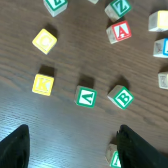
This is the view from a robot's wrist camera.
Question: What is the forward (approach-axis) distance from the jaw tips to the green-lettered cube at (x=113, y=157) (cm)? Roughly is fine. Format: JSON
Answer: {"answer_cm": 13}

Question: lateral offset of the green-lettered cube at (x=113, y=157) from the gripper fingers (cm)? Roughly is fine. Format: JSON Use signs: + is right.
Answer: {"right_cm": 7}

